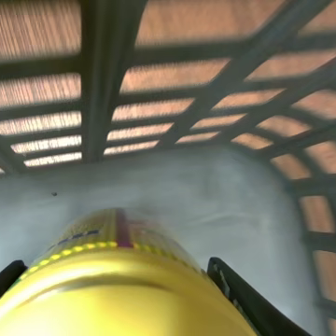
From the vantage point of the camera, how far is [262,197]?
0.172m

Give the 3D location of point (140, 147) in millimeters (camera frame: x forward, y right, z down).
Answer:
(142, -13, -10)

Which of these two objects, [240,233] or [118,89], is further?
[240,233]

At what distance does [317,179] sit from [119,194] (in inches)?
3.74

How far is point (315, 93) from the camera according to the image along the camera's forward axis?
10.7 cm

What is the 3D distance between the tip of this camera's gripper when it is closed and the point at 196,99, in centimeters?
6.1

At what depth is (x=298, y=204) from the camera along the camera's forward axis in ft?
0.550

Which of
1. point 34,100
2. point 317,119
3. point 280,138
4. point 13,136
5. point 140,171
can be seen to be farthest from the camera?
point 140,171

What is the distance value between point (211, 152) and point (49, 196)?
9.0 centimetres

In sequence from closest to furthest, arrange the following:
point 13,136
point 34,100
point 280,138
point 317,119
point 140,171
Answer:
point 34,100 < point 13,136 < point 317,119 < point 280,138 < point 140,171

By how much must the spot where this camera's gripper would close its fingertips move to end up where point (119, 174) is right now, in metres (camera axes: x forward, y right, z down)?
(0.067, -0.010, -0.031)

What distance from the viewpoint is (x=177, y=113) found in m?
0.107

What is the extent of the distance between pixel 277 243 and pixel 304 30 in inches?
5.06

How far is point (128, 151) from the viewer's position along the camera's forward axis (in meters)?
0.145

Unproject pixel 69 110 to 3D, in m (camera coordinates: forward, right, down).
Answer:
(0.084, -0.028, -0.017)

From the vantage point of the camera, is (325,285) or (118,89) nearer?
(118,89)

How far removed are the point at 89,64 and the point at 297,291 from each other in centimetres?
16.6

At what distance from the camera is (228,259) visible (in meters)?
0.178

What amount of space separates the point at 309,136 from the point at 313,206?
0.045 m

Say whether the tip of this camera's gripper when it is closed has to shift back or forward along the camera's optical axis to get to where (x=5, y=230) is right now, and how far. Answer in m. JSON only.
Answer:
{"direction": "forward", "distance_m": 0.050}

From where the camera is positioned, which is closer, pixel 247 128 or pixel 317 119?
pixel 317 119

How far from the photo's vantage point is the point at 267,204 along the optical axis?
0.172 m

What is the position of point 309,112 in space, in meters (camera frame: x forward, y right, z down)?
(0.118, 0.050, -0.020)

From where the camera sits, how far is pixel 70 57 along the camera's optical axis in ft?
0.193

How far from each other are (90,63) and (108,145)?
6.9 cm

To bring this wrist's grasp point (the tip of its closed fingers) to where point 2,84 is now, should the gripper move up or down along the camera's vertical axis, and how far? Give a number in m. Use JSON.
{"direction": "up", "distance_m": 0.052}

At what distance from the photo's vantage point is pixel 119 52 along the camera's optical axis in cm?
6.2
